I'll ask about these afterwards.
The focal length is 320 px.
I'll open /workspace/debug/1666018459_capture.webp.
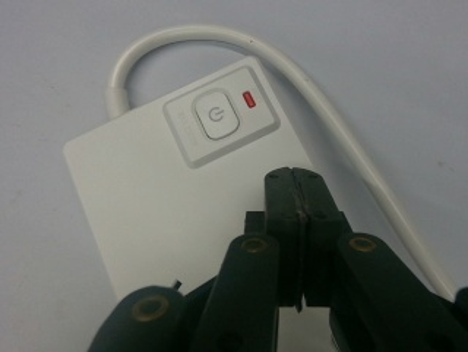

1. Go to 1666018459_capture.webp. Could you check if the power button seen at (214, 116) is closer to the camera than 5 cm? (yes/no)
no
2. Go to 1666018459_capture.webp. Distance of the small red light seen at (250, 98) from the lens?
about 12.0 cm
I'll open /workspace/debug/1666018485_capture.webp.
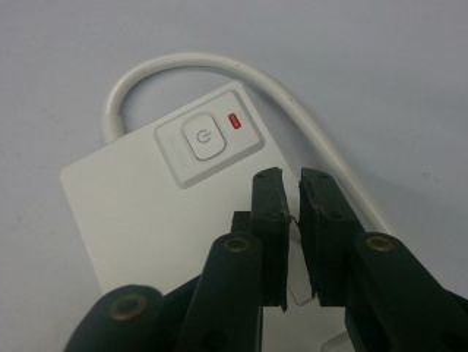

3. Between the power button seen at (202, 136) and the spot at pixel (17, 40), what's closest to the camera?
the power button seen at (202, 136)
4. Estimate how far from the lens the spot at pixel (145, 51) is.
about 17.2 cm
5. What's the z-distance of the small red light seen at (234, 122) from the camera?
about 12.7 cm
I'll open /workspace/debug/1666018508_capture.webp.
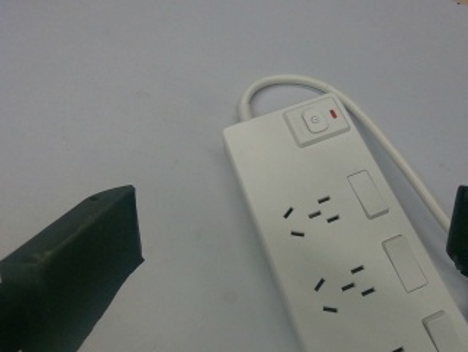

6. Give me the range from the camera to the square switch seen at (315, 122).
about 20.6 cm
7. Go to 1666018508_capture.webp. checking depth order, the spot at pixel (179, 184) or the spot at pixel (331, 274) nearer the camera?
the spot at pixel (331, 274)
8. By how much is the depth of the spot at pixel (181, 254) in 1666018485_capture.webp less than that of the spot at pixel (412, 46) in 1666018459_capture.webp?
2.1 cm
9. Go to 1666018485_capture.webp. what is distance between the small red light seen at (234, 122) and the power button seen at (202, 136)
about 1.4 cm
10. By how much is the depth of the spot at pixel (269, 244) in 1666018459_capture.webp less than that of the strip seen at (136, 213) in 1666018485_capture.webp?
5.6 cm
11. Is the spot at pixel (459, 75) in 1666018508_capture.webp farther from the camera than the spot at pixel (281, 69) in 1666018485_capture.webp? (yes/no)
yes
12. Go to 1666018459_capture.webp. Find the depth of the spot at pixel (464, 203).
about 12.8 cm
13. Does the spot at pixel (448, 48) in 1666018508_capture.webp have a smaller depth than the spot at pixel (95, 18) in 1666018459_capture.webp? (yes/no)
no
